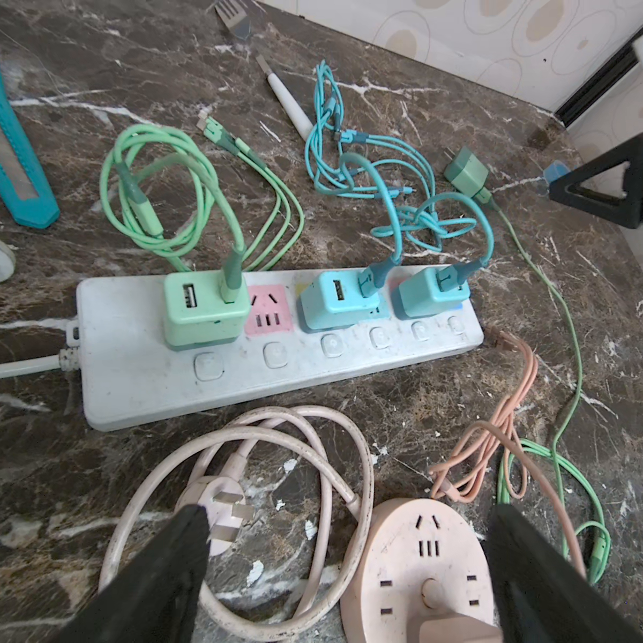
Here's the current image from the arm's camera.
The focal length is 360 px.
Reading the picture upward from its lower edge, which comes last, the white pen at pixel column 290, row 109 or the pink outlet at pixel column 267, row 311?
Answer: the white pen
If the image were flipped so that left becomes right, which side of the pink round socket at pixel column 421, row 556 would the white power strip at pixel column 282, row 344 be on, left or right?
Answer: right
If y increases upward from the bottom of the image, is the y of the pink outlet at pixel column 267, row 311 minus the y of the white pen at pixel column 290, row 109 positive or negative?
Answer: negative
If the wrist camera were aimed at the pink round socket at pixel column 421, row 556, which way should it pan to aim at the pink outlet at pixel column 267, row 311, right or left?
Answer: left
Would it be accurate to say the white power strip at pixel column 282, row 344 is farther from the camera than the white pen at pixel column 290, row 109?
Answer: no
